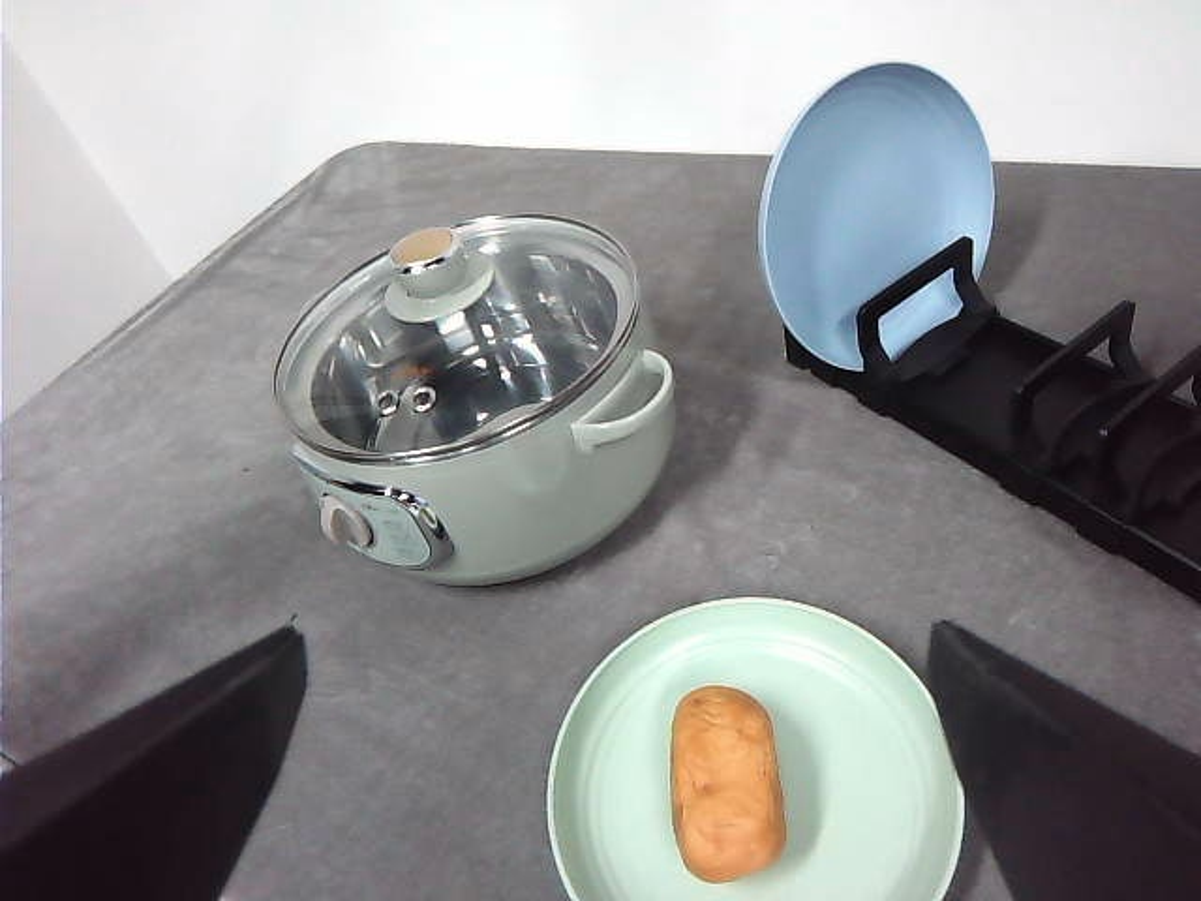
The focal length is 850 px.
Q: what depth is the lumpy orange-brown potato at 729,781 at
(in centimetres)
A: About 38.6 centimetres.
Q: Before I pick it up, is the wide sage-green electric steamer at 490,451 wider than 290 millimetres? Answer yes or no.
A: No.
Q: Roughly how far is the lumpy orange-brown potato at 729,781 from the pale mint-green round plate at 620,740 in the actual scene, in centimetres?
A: About 8.7 centimetres.
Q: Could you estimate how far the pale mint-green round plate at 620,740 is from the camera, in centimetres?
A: About 45.8 centimetres.
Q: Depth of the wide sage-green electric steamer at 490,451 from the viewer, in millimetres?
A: About 464 millimetres.
